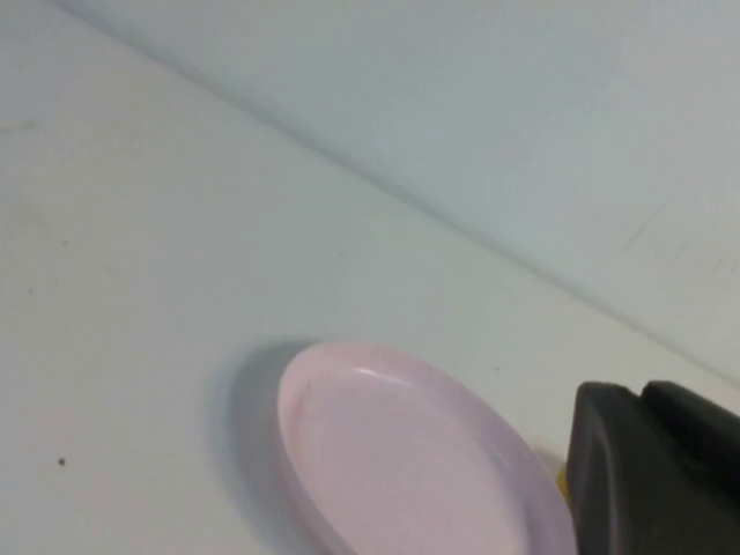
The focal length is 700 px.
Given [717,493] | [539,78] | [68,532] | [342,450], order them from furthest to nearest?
[539,78], [342,450], [68,532], [717,493]

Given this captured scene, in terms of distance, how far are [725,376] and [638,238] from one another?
230 mm

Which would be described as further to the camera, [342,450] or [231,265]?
[231,265]

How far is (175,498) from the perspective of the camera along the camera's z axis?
293 mm

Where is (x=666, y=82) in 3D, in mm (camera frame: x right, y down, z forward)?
(287, -202, 677)

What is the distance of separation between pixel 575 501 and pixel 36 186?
1.309ft

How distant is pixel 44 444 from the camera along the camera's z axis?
280 mm

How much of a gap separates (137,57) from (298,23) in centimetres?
16.5

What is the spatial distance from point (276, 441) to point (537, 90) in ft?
1.61

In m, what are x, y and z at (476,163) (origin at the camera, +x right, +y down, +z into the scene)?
(0.115, -0.135, 0.731)

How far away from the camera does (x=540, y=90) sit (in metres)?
0.69

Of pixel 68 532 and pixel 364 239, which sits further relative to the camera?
pixel 364 239

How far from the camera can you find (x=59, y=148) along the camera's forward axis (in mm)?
475

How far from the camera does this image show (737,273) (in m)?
0.80

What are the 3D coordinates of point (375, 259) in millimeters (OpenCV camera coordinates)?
(8, -29, 605)

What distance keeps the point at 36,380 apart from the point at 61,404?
0.02m

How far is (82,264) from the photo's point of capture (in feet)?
1.27

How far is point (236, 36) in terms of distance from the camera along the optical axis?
0.68m

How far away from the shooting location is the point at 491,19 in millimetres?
648

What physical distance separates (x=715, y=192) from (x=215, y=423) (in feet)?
2.03

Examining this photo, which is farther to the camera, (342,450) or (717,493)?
(342,450)

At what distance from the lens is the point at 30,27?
0.61m

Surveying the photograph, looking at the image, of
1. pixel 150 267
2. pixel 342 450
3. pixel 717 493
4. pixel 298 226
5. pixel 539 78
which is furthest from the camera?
pixel 539 78
